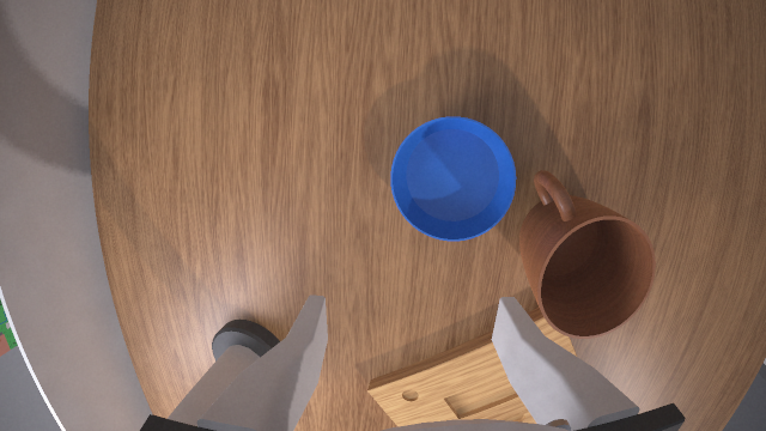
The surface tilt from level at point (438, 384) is 0°.
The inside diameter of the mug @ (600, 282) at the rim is 78 millimeters.
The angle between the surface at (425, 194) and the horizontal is 0°.
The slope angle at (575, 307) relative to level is 88°.
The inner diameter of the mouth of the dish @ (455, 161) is 87 millimeters.
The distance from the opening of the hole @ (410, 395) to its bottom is 4 millimeters.
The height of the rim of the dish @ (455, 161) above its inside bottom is 22 millimeters.
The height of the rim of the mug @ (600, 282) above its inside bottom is 86 millimeters.
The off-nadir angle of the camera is 18°.
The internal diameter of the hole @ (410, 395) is 16 millimeters.
